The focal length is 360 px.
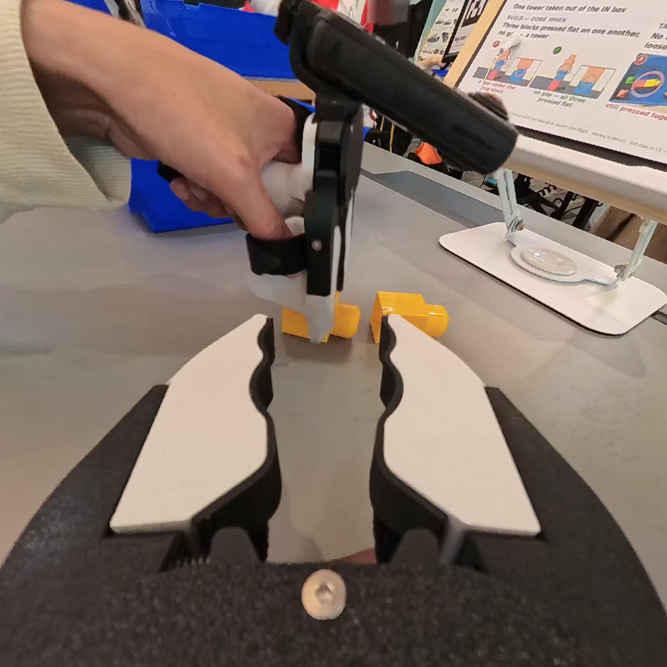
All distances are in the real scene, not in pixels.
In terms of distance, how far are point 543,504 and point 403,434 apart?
1.10 inches

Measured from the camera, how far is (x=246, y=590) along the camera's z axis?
48 mm

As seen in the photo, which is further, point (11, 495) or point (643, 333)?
point (643, 333)

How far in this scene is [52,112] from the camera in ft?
0.582

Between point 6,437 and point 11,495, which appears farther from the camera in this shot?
point 6,437

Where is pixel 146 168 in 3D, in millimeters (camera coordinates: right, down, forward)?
(-179, -158, 349)

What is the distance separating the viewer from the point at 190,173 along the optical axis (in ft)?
0.616

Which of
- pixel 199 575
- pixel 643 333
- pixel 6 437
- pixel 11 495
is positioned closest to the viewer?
pixel 199 575

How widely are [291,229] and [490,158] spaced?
111mm

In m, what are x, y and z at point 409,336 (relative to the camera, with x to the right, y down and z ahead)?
(0.024, 0.001, 0.113)

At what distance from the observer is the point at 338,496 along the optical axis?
19.1 cm

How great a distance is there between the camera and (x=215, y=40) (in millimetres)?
709

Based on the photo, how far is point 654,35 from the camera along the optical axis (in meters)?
0.288

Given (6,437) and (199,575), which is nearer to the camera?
(199,575)

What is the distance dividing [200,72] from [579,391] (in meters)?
0.322

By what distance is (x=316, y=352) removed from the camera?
279 millimetres

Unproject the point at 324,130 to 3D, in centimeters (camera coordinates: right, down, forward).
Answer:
(-0.4, -9.8, 17.9)

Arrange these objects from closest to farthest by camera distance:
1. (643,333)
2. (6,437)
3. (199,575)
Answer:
(199,575), (6,437), (643,333)

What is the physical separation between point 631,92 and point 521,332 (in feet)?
0.663

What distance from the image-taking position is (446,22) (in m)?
2.961

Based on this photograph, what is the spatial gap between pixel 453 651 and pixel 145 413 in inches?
2.87

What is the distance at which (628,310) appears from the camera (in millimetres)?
378

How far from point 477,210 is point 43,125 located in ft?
1.842
